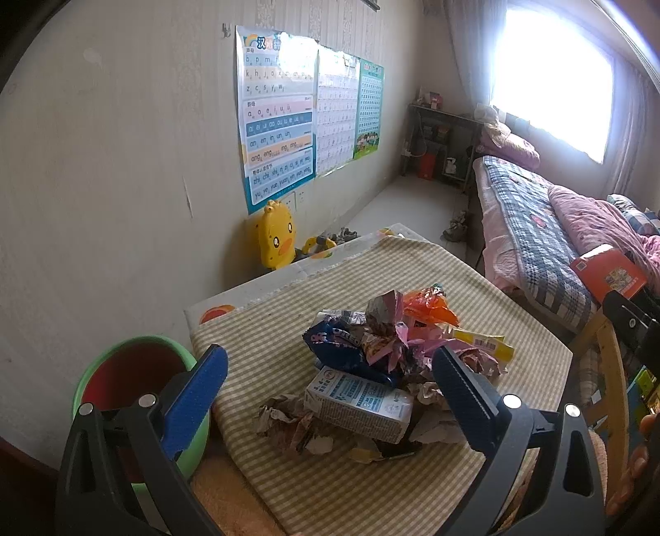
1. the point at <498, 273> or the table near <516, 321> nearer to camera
The table near <516, 321>.
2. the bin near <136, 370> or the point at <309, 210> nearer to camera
The bin near <136, 370>.
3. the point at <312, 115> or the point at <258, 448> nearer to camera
The point at <258, 448>.
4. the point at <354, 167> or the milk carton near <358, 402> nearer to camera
The milk carton near <358, 402>.
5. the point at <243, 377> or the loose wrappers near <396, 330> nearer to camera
The loose wrappers near <396, 330>.
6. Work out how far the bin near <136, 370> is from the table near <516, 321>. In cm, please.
69.6 cm.
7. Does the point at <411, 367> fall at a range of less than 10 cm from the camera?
No.
